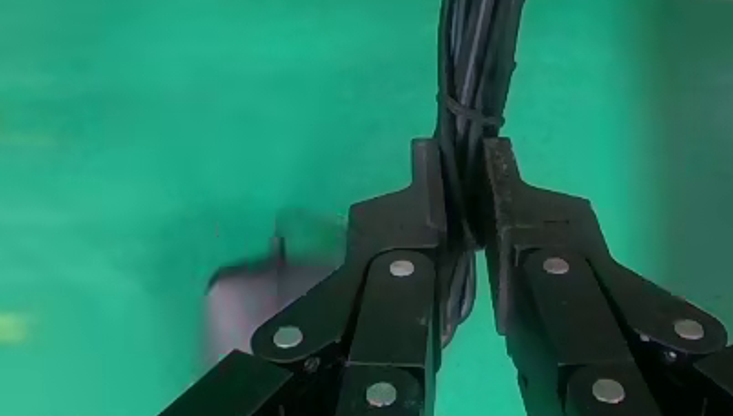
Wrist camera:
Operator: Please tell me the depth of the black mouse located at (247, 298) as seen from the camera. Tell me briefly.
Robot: The depth of the black mouse located at (247, 298) is 335 millimeters.
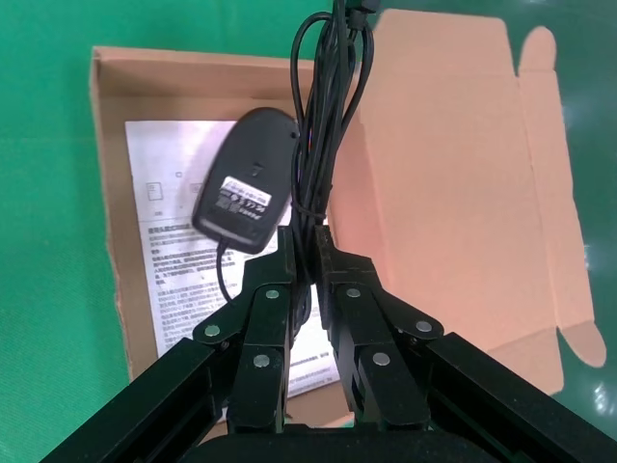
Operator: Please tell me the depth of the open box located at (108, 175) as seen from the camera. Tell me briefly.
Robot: The depth of the open box located at (108, 175) is 260 millimeters.
